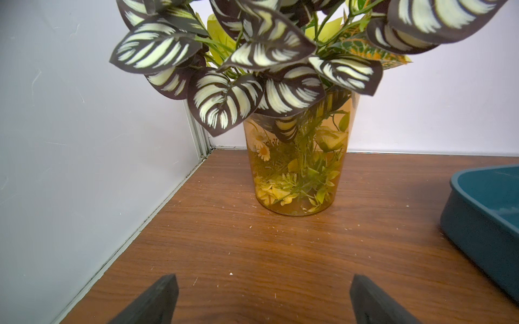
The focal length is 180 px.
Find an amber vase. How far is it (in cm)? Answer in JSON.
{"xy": [296, 146], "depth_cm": 23.1}
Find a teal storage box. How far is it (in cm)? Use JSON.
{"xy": [463, 224], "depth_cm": 20.2}
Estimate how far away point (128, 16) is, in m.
0.124
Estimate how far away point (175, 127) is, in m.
0.434
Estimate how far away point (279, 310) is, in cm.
18.3
